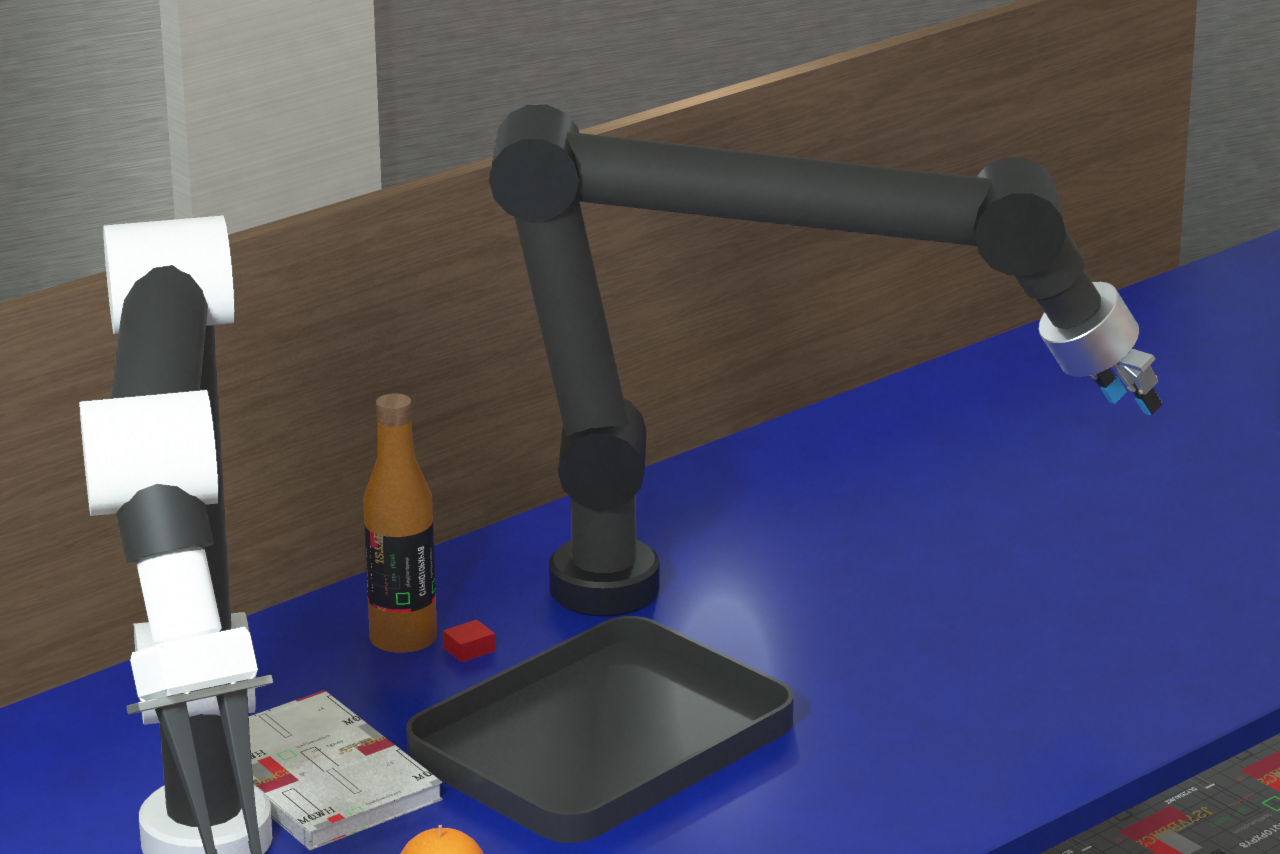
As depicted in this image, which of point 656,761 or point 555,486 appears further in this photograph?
point 555,486

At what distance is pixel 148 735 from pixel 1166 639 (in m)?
0.89

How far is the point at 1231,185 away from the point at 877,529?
2.93 m

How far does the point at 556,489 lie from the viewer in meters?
3.53

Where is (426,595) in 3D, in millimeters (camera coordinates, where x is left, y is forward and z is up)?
(187, 2983, -148)

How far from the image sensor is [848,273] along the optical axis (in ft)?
12.16

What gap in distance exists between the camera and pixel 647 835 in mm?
2727

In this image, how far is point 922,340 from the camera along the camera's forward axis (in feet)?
12.54

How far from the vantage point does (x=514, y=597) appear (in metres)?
3.08

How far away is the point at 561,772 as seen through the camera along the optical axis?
2808 millimetres

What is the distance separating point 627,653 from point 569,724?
0.13 m

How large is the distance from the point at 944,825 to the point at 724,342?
3.229ft

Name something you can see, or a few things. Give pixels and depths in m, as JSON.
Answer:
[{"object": "bottle", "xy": [399, 537], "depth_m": 2.945}, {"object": "book", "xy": [332, 771], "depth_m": 2.785}]

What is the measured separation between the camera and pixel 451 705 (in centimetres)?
287.1

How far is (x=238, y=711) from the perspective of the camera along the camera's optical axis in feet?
7.60

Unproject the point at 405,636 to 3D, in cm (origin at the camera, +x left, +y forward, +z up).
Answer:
(20.6, 298.8, -18.4)

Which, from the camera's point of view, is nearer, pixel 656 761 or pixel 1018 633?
pixel 656 761
